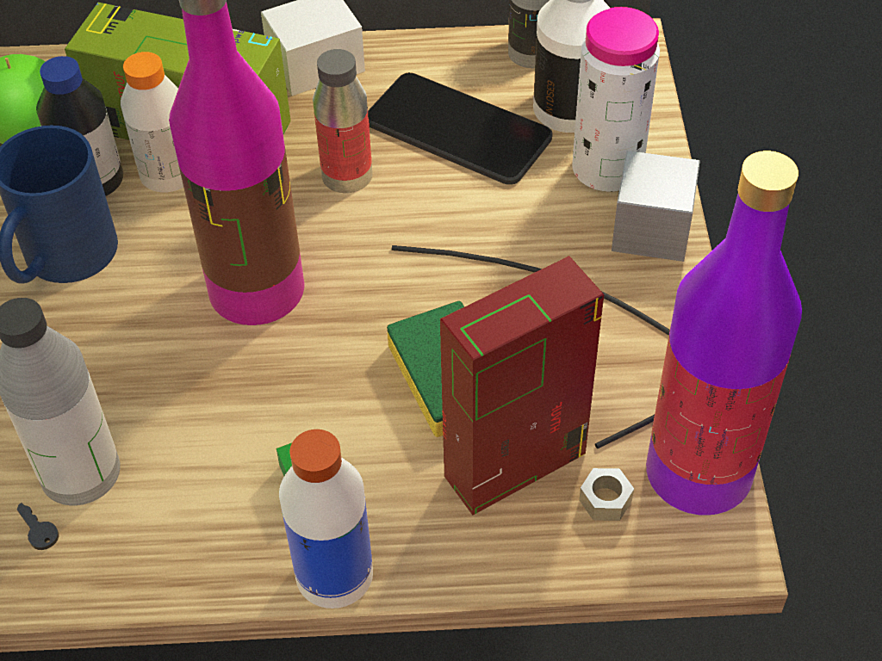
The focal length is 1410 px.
the bottle at (728,351) distance to camera: 0.836m
sensor-to-nut at (608,482) distance: 0.989m
farther from viewpoint the box at (312,37) vs the key at (38,529): the box
camera-nearest of the spot at pixel (742,202) and the spot at pixel (599,126): the spot at pixel (742,202)
the spot at pixel (573,229) distance to camera: 1.149m
viewer distance to the spot at pixel (356,509): 0.865m
